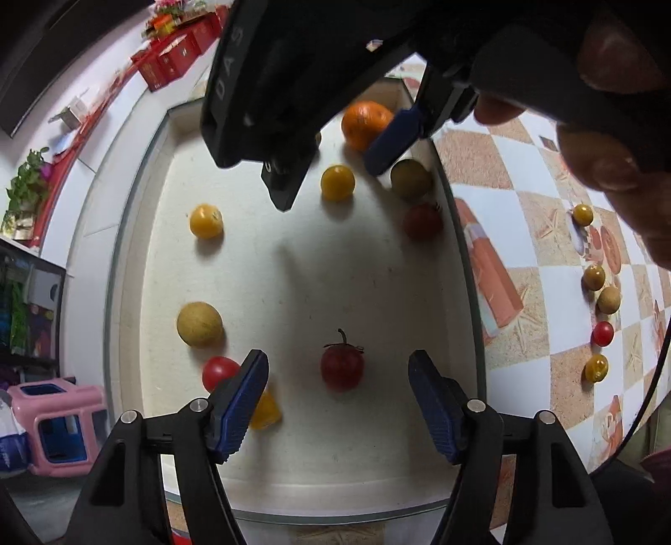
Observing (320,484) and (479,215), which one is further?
(479,215)

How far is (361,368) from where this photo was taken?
0.403 feet

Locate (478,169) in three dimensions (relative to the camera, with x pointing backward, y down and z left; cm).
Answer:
(-17.4, -9.6, -11.5)

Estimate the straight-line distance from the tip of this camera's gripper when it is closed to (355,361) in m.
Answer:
0.013

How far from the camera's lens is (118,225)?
0.127 meters

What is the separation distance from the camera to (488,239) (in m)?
0.159

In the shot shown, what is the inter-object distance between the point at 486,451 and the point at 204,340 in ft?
0.431

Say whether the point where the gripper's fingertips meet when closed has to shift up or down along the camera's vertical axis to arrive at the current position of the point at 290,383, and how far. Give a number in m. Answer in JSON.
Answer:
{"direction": "down", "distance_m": 0.019}

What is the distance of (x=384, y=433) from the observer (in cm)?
12.8

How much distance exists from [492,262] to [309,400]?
0.147 metres

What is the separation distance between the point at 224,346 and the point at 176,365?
39mm

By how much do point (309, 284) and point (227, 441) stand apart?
0.100 m

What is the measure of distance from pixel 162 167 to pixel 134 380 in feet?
0.563

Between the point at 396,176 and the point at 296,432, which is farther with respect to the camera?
the point at 396,176

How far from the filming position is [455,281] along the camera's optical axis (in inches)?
5.19

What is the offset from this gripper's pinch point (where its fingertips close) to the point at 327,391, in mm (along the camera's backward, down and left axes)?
(-3, 23, 6)

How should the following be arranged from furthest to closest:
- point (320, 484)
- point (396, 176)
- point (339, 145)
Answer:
point (339, 145), point (396, 176), point (320, 484)

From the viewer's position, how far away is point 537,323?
0.143 meters

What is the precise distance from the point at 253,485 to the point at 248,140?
176 millimetres

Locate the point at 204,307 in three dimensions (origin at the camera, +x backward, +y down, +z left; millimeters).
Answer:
(-126, 11, 71)

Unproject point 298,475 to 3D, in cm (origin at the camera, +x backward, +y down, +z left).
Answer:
(-12.1, 11.1, 2.3)

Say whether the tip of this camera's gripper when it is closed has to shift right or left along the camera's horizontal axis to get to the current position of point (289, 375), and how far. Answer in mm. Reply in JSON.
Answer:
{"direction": "left", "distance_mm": 27}

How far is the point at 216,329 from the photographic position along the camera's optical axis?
12.6 cm

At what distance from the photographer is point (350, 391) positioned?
0.439 ft

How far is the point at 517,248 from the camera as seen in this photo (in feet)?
0.514

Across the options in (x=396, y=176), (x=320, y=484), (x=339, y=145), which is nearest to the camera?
(x=320, y=484)

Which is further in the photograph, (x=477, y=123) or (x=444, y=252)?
(x=477, y=123)
